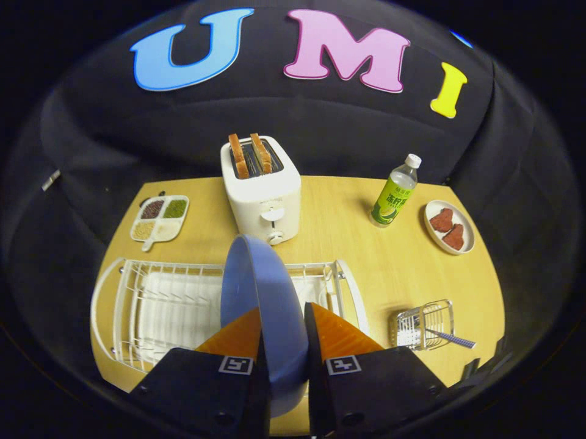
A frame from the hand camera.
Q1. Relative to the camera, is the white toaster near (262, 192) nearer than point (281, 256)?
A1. yep

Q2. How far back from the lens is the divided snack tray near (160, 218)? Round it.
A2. 17 inches

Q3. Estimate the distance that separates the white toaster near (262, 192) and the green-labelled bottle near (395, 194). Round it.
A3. 11 inches

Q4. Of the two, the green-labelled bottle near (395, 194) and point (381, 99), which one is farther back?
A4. point (381, 99)

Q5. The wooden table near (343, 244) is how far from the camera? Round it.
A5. 17 inches

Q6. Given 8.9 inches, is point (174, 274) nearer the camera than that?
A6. nope

